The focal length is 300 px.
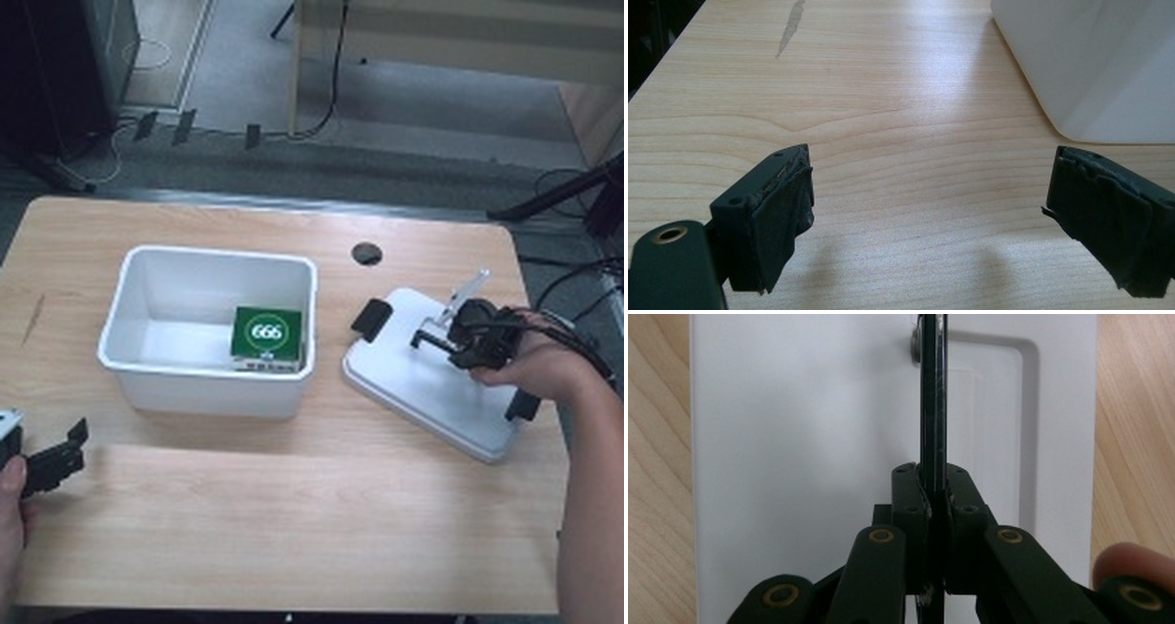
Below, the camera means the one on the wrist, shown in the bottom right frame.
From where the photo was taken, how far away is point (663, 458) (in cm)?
13.4

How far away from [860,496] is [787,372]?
0.225 ft

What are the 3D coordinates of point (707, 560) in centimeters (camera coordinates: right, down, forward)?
(-9.0, 4.2, 13.9)

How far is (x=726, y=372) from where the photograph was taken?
137mm

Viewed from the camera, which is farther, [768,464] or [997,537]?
[768,464]

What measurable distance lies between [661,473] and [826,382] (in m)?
0.08

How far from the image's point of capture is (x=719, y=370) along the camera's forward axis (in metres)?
0.14

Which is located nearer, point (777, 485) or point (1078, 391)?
point (777, 485)

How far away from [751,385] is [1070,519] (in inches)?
7.31

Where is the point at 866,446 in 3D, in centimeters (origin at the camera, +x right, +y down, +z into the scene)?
(-1.7, -1.1, 15.1)

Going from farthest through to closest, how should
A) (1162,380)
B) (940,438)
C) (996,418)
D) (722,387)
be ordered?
(1162,380), (996,418), (722,387), (940,438)

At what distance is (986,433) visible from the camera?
0.16m

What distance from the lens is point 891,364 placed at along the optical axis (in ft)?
0.50

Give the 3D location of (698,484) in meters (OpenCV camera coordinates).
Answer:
(-0.092, 0.007, 0.137)

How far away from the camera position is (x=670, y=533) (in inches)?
5.33

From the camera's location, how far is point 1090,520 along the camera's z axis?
180mm

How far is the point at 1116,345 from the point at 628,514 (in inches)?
10.53

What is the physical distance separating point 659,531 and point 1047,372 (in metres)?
0.21

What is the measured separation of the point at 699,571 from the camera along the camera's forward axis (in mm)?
139

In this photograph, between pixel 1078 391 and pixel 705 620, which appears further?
pixel 1078 391

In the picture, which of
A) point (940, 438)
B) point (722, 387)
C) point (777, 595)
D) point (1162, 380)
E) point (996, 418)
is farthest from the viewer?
point (1162, 380)

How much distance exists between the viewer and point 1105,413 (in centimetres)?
17.9

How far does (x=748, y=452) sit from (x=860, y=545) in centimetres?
9.8
